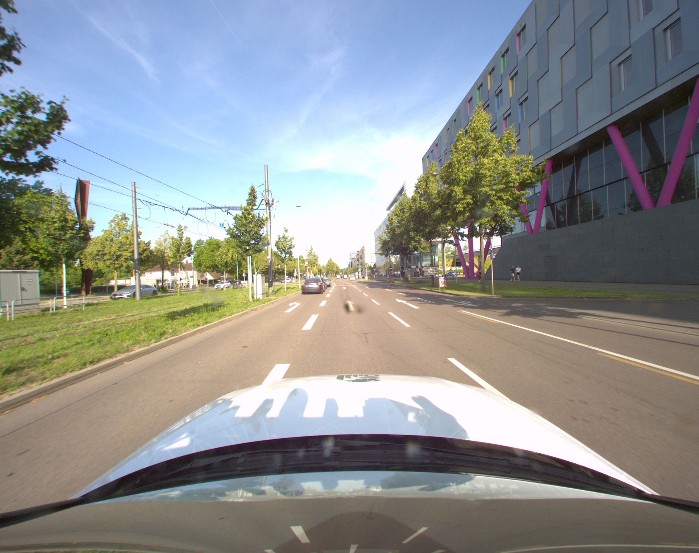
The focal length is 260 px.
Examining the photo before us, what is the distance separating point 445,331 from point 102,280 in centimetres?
9091

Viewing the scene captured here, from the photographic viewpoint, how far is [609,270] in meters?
20.0

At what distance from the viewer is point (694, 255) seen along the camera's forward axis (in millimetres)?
15158

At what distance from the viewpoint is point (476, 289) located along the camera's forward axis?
22.1 metres

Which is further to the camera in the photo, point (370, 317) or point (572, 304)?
point (572, 304)

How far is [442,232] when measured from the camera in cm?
2706

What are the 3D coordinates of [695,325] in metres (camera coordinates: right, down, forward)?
(8.72, 1.26, 6.68)

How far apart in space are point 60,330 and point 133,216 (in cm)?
1426

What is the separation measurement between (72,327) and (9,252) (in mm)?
36600

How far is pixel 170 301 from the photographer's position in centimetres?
2224

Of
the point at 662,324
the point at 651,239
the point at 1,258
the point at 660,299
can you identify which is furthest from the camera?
the point at 1,258

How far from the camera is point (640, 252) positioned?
58.6 feet

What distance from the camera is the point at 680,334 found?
19.8 feet

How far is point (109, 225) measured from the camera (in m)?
36.8

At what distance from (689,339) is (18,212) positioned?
177ft

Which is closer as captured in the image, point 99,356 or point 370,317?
point 99,356

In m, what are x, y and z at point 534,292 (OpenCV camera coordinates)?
(11.87, 1.14, 17.22)

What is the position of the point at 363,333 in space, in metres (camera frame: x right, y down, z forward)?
(0.25, 1.54, 6.98)

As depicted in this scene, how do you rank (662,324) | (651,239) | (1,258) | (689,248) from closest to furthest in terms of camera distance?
(662,324) < (689,248) < (651,239) < (1,258)

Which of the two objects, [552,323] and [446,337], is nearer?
[446,337]

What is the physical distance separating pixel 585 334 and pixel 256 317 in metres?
10.4

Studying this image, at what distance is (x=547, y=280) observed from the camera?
2606 centimetres

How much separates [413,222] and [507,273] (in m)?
13.7
